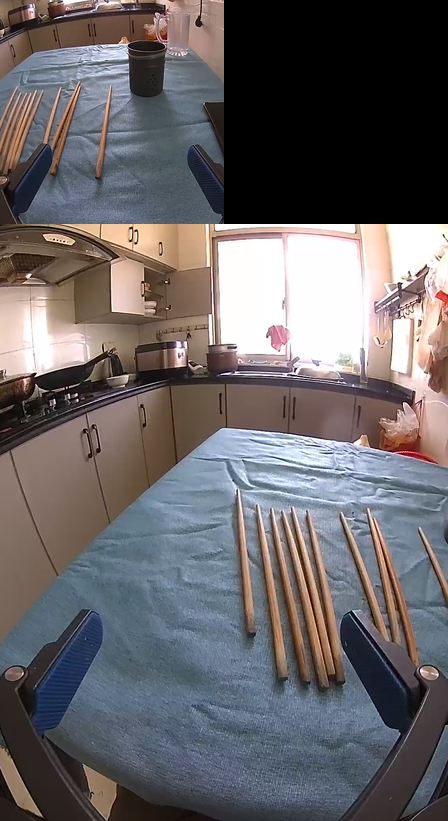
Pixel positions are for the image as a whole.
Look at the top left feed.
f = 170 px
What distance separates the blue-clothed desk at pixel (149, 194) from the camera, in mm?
172

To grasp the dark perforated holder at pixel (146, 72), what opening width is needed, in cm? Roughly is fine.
7

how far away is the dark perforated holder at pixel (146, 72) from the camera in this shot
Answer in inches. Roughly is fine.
12

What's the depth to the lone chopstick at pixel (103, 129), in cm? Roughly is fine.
26

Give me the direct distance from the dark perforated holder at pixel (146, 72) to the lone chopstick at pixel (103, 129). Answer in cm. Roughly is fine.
14

